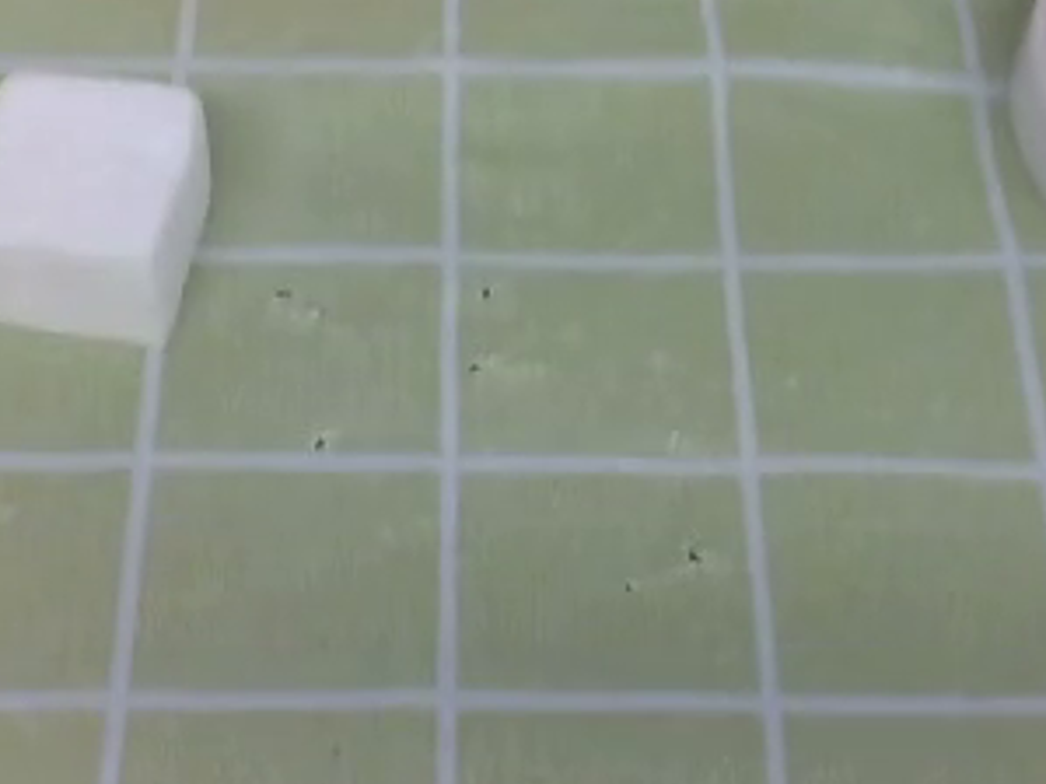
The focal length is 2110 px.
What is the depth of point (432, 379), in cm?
36.1
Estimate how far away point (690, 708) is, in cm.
32.5
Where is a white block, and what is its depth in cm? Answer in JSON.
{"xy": [78, 215], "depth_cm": 34.7}
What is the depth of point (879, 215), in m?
0.386
